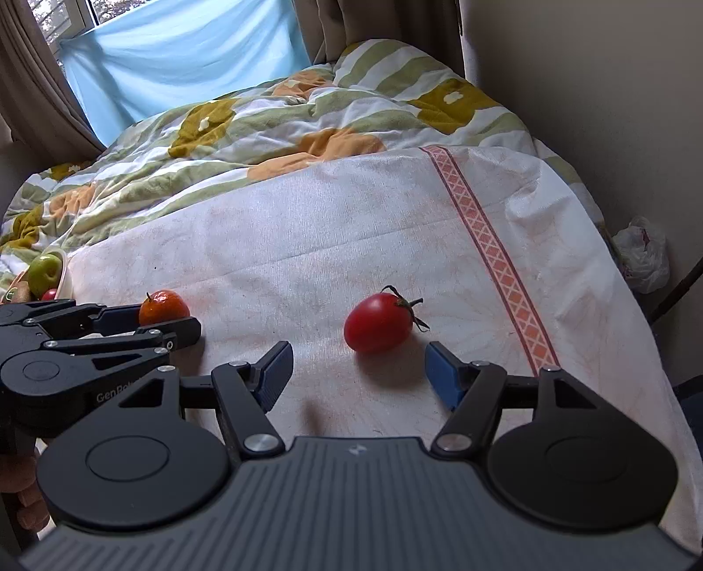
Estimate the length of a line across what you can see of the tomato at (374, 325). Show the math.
Physical size: about 4.6 cm
Edges: (345, 341), (422, 299)
Size in the image = sqrt((422 - 345)^2 + (341 - 299)^2) = 88 px
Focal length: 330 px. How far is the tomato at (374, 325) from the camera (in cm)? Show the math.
Depth = focal length * physical size / size in the image = 330 * 4.6 / 88 = 17.2 cm
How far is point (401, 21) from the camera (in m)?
0.956
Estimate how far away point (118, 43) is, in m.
0.904
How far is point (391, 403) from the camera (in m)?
0.154
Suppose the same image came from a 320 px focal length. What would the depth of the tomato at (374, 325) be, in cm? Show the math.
Depth = focal length * physical size / size in the image = 320 * 4.6 / 88 = 16.7 cm
